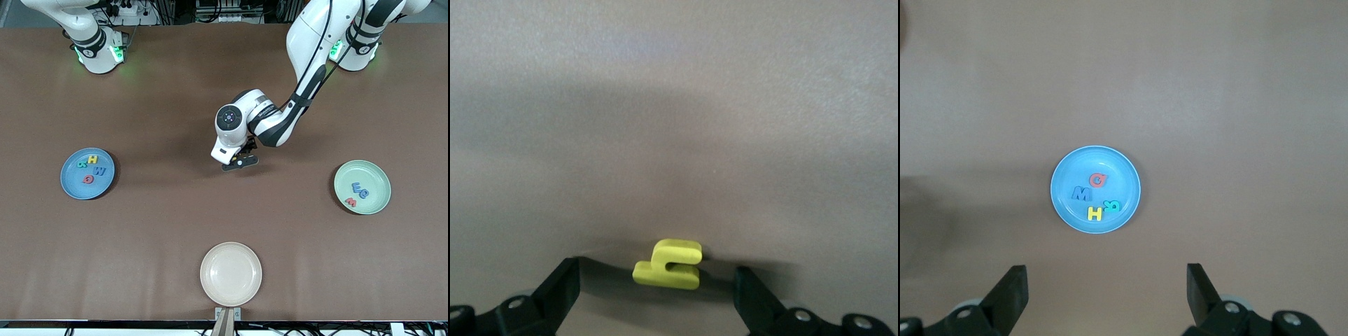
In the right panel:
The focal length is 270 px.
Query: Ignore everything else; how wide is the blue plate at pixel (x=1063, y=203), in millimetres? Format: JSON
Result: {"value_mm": 198}
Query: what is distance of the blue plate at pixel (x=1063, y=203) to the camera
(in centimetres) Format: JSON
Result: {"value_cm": 60.7}
